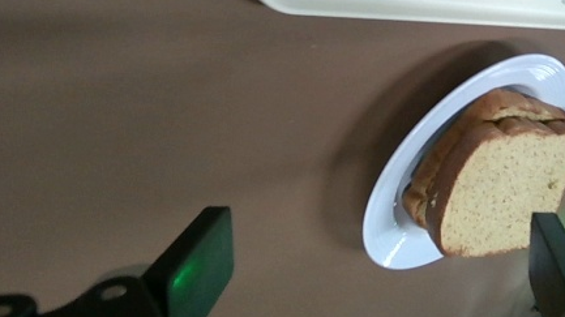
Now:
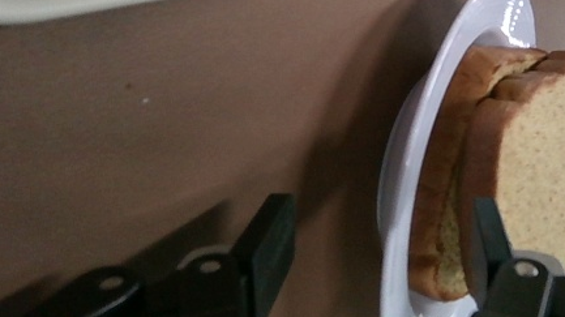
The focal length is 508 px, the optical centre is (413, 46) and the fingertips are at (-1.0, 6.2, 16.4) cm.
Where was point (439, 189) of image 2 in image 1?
[441, 158]
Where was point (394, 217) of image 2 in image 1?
[398, 153]
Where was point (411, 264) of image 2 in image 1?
[408, 192]
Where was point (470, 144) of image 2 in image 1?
[462, 140]
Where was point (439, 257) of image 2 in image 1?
[425, 197]
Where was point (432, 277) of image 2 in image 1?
[416, 205]
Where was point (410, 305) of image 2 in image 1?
[391, 209]
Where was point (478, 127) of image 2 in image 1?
[471, 133]
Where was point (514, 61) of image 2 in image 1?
[528, 110]
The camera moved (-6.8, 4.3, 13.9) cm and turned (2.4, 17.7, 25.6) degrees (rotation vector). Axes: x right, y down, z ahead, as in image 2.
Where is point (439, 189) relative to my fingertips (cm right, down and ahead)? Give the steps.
Same point in image 1: (441, 158)
Lens distortion: small
Without the rotation = (441, 158) rotated by (-2.4, -17.7, -25.6) degrees = (339, 193)
Shift in x = 339 - 439 = -100 px
Pixels from centre = 339 - 413 = -74 px
Depth = (focal length * move right - pixels from centre * move ahead) / shift = (508 * (-6.8) - (-74) * 13.9) / (-100) = (-3454.4 - (-1028.6)) / (-100) = -2425.8 / (-100) = 24.3 cm
Right of the camera = (x - centre x) * depth / focal length = (439 - 413) * 24.3 / 508 = 1.2 cm
Down from the camera = (y - centre y) * depth / focal length = (189 - 46) * 24.3 / 508 = 6.8 cm
From the fingertips = (right, down, depth) - fingertips = (1.2, 6.8, 24.3) - (-1.0, 6.2, 16.4) = (2.2, 0.6, 7.9) cm
Is that point where the fingertips would close? no
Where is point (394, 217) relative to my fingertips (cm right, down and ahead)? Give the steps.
Same point in image 1: (398, 153)
Lens distortion: small
Without the rotation = (398, 153) rotated by (-2.4, -17.7, -25.6) degrees = (296, 212)
Shift in x = 296 - 394 = -98 px
Pixels from centre = 296 - 413 = -117 px
Depth = (focal length * move right - pixels from centre * move ahead) / shift = (508 * (-6.8) - (-117) * 13.9) / (-98) = (-3454.4 - (-1626.3)) / (-98) = -1828.1 / (-98) = 18.7 cm
Right of the camera = (x - centre x) * depth / focal length = (394 - 413) * 18.7 / 508 = -0.7 cm
Down from the camera = (y - centre y) * depth / focal length = (217 - 46) * 18.7 / 508 = 6.3 cm
From the fingertips = (right, down, depth) - fingertips = (-0.7, 6.3, 18.7) - (-1.0, 6.2, 16.4) = (0.3, 0.1, 2.3) cm
Is that point where the fingertips would close? no
